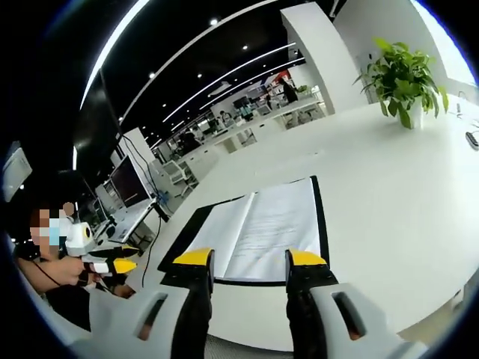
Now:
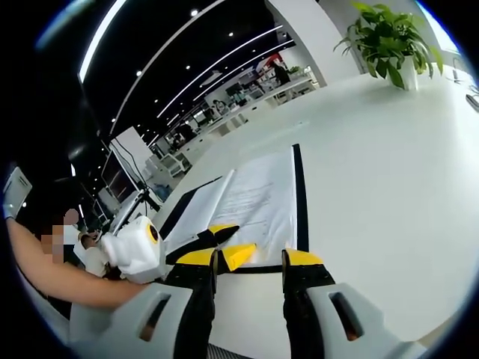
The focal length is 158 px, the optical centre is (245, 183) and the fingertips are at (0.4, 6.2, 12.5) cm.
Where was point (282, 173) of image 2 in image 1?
[304, 203]
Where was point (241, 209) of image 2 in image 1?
[268, 232]
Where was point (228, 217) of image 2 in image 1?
[256, 238]
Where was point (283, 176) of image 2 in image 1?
[305, 206]
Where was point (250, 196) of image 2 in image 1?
[276, 220]
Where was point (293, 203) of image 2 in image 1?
[315, 231]
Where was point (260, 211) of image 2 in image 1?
[287, 235]
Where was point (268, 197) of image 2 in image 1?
[293, 223]
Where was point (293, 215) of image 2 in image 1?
[316, 241]
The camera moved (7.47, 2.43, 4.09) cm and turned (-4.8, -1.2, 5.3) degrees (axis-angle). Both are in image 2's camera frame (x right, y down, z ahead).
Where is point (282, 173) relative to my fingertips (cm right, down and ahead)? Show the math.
In image 1: (304, 203)
Lens distortion: too large to triangulate
Estimated depth ≈ 31.1 cm
Right of the camera ≈ 7.4 cm
Down from the camera ≈ -1.8 cm
Offset = (right, down, depth) - fingertips = (7.4, -1.8, 31.1) - (0.4, 6.2, 12.5) = (7.0, -8.0, 18.6) cm
Between the fingers? no
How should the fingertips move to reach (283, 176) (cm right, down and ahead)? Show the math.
In image 1: (305, 206)
Lens distortion: too large to triangulate
Estimated depth ≈ 30.3 cm
Right of the camera = (x - centre x) · depth / focal length = (283 - 245) · 30.3 / 158 = 7.3 cm
Down from the camera = (y - centre y) · depth / focal length = (176 - 183) · 30.3 / 158 = -1.3 cm
Offset = (right, down, depth) - fingertips = (7.3, -1.3, 30.3) - (0.4, 6.2, 12.5) = (6.9, -7.5, 17.8) cm
Between the fingers? no
